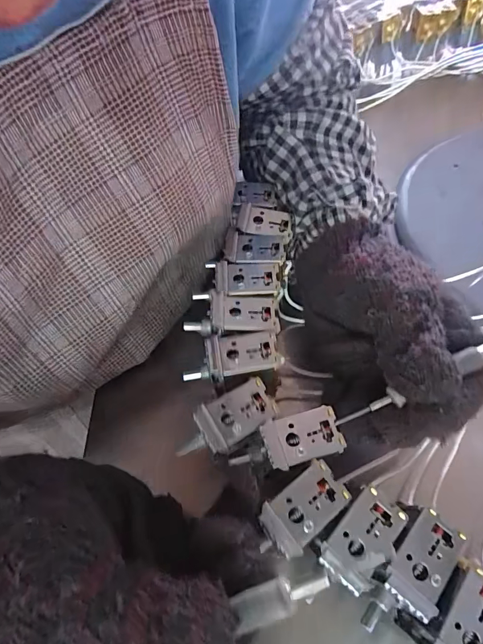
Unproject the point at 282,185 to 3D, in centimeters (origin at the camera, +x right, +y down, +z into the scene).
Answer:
(2.9, -9.5, 27.8)

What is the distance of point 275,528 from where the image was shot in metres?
0.155

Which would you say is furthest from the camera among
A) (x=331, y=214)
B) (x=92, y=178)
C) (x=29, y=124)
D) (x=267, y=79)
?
(x=267, y=79)

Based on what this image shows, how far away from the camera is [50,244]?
188mm

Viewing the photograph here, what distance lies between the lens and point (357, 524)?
15.8 centimetres

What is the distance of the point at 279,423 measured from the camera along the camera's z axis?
7.16 inches

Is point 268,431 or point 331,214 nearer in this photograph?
point 268,431

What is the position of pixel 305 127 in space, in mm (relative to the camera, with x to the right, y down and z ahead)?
(44, -131, 273)

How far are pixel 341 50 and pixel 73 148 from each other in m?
0.213

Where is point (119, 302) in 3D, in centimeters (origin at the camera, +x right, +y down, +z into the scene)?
(-6.5, -1.0, 21.2)

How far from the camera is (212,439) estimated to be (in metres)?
0.180

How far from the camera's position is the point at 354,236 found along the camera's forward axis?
224 millimetres

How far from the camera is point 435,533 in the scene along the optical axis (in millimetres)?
156

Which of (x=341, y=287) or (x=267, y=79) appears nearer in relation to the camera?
(x=341, y=287)

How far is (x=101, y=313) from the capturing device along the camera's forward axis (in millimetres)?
210

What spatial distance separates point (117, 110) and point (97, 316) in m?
0.098

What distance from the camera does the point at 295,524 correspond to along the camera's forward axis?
0.158m

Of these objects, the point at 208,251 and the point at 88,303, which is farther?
the point at 208,251

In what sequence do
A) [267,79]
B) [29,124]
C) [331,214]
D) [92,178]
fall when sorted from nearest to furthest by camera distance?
[29,124] → [92,178] → [331,214] → [267,79]

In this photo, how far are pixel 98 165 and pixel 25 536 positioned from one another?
157 millimetres

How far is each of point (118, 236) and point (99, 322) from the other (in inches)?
1.83

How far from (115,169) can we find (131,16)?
0.199 ft

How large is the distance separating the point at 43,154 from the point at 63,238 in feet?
0.120
